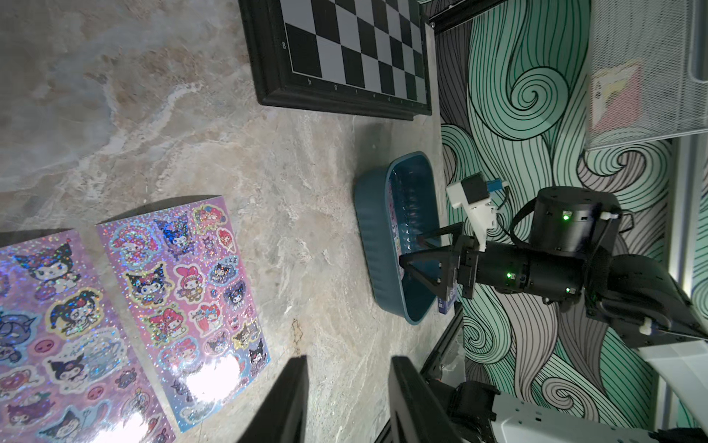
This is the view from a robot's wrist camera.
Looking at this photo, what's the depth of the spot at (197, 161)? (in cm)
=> 21.5cm.
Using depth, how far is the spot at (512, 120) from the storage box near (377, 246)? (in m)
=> roughly 0.502m
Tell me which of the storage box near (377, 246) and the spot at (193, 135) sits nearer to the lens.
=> The spot at (193, 135) sits closer.
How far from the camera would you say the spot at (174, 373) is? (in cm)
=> 20.2cm from the camera.
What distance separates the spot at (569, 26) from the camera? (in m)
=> Maybe 0.505m.
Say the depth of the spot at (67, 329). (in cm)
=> It's roughly 15.6cm from the lens.
